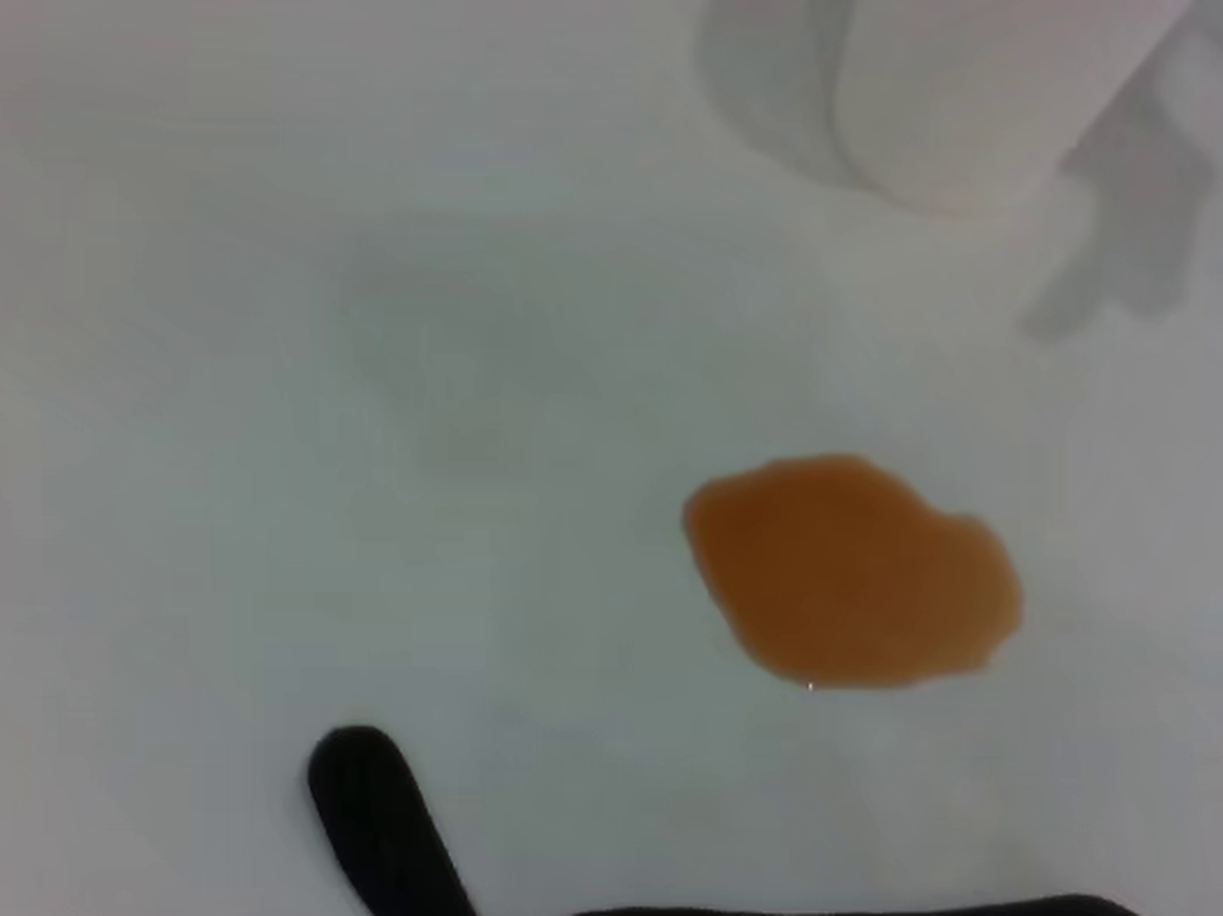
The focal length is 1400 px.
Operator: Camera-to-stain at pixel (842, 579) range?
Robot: Its depth is about 26.5 centimeters.
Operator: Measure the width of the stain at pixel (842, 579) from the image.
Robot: Probably around 6.1 centimeters.
